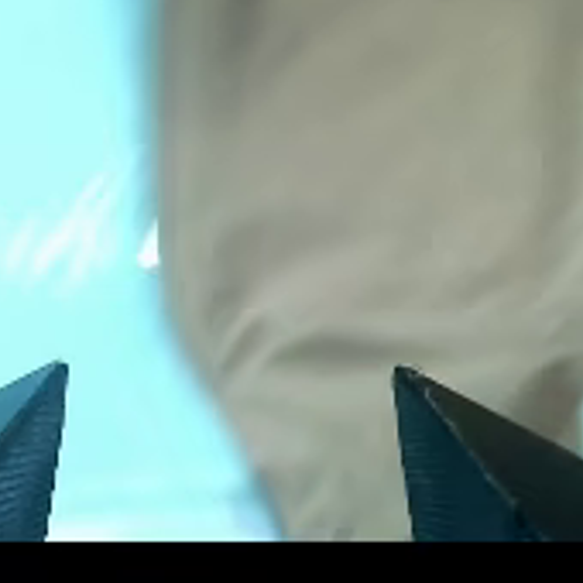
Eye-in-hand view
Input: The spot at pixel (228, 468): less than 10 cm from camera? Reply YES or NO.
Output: NO
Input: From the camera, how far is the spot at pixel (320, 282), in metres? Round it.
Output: Its depth is about 0.28 m.
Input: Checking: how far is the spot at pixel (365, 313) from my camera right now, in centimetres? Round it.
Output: Its depth is about 30 cm.
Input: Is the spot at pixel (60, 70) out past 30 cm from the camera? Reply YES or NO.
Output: NO
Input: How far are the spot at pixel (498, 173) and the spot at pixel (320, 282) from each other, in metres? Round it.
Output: About 0.07 m, straight-line.
